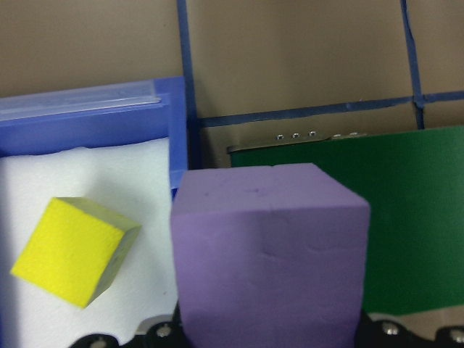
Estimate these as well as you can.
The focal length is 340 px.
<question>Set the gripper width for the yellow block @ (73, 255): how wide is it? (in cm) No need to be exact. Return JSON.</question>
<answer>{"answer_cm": 7}</answer>
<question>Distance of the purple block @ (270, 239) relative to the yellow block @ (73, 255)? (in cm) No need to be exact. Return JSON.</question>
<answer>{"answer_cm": 19}</answer>
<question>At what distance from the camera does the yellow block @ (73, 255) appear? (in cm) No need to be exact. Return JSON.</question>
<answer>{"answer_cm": 24}</answer>
